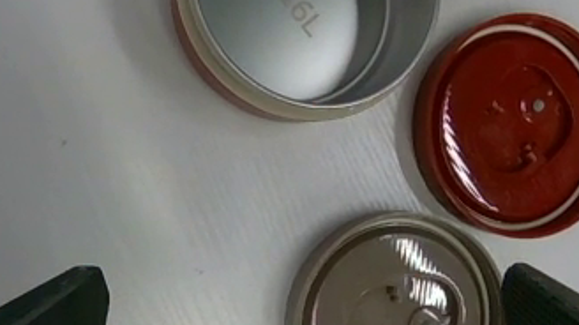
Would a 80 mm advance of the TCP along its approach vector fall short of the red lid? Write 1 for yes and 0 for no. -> 1
